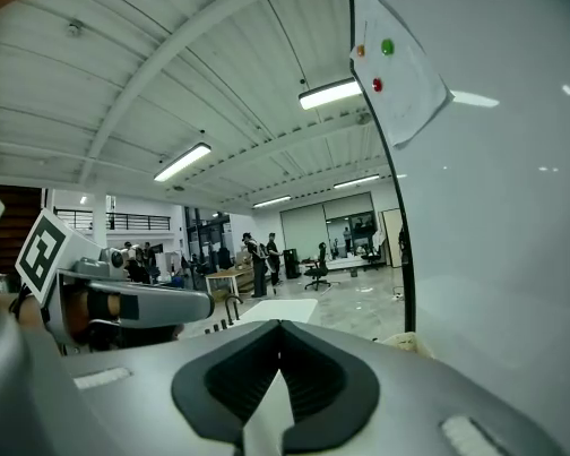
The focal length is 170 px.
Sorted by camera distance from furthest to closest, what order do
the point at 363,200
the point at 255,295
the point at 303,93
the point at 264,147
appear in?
the point at 363,200 > the point at 255,295 > the point at 264,147 > the point at 303,93

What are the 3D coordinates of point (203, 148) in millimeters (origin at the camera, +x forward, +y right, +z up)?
(1954, -1036, 1013)

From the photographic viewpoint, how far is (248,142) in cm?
257.5

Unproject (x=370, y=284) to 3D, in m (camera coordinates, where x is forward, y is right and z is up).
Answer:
(3.625, 2.009, -1.315)

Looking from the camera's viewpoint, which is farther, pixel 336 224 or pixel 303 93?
pixel 336 224

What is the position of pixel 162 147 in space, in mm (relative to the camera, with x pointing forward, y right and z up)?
(2126, -1834, 1225)

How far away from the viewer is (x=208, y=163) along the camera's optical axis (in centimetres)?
294.7

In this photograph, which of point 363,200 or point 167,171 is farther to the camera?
point 363,200

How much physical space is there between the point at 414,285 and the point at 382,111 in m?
0.40

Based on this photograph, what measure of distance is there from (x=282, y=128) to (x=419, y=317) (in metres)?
2.70

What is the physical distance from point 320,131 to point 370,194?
10.376ft

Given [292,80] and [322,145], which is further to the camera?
[322,145]

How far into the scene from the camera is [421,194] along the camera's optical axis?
0.830 ft

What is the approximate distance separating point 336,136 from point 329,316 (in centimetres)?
305.1

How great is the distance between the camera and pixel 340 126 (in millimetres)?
2228

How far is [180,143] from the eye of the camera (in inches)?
85.36

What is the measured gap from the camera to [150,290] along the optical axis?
0.10m

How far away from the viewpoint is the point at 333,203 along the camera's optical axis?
16.116 feet

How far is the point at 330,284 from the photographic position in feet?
13.93

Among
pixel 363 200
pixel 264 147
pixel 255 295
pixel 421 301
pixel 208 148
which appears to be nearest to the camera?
pixel 421 301

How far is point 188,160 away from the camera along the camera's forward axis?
209.9 cm

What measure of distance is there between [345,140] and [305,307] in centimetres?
289.6

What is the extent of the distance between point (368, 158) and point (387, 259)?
10.705 ft
